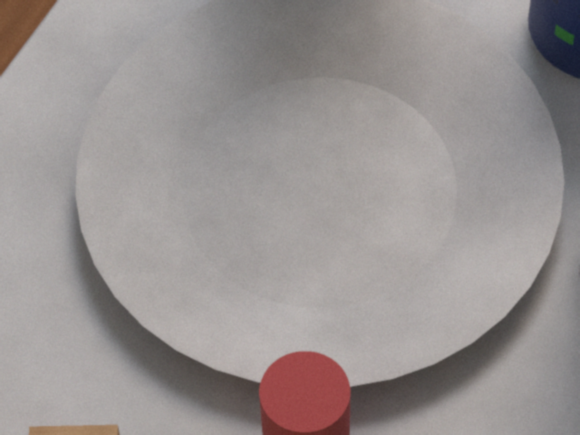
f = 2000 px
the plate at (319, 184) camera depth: 853mm
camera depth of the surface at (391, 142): 864mm
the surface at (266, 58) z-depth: 884mm
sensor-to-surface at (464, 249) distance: 830mm
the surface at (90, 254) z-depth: 842mm
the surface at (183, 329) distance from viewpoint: 804mm
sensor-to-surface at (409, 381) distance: 807mm
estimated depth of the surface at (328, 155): 861mm
